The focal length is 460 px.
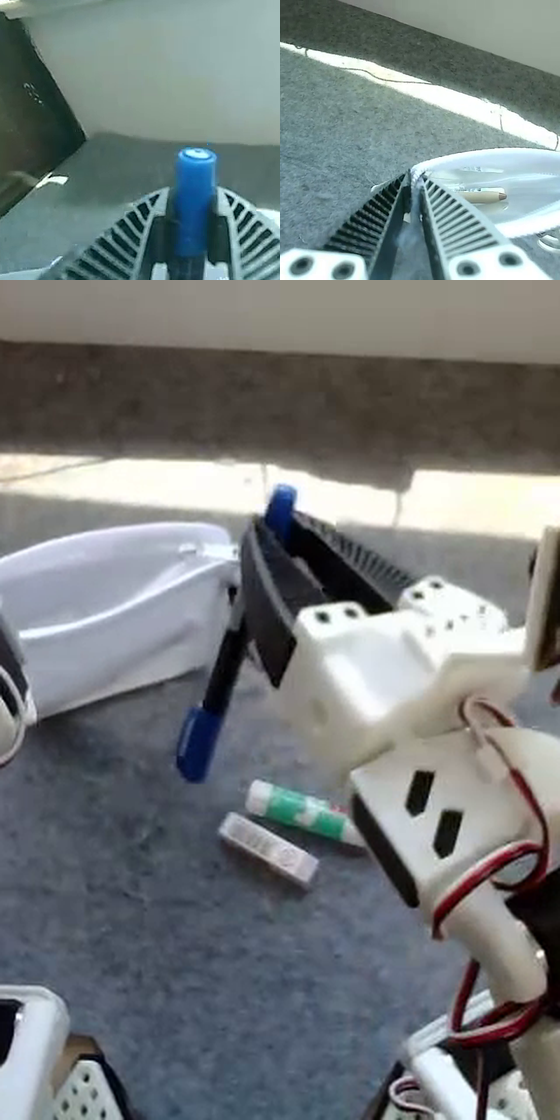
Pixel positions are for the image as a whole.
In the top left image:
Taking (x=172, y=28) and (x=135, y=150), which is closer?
(x=172, y=28)

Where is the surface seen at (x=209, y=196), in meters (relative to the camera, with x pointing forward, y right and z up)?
(0.125, 0.019, -0.015)

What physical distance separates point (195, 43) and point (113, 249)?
1.613ft

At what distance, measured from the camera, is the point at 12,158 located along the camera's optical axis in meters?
0.779

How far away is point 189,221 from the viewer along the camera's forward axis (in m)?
0.125

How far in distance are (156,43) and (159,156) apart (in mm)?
179

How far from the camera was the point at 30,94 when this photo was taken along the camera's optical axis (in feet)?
2.567

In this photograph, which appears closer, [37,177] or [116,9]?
[116,9]

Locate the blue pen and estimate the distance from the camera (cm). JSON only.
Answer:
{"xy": [194, 185], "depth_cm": 12.3}

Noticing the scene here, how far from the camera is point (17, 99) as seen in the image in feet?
2.526

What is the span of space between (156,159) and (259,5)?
29.9cm

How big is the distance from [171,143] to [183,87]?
11.5 centimetres

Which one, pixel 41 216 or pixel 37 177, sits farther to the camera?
pixel 37 177

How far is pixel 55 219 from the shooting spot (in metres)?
0.687

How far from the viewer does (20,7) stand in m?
0.657

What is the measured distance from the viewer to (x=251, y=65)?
0.540 m

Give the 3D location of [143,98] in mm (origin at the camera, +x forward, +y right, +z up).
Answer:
(704, 5, 63)

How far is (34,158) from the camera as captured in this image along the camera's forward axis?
80.2 cm
